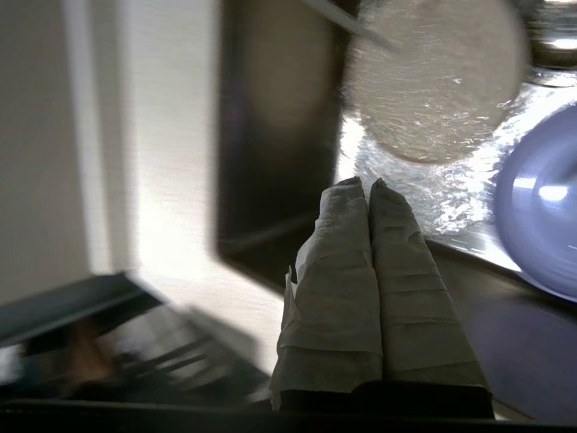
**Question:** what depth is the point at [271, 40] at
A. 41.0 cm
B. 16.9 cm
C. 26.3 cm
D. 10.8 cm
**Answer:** A

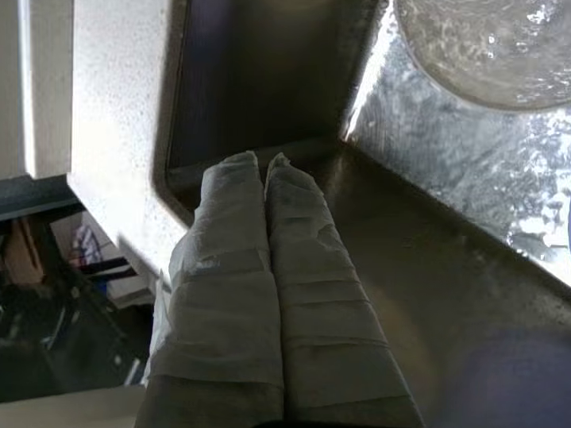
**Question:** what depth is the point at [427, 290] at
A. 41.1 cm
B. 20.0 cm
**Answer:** A

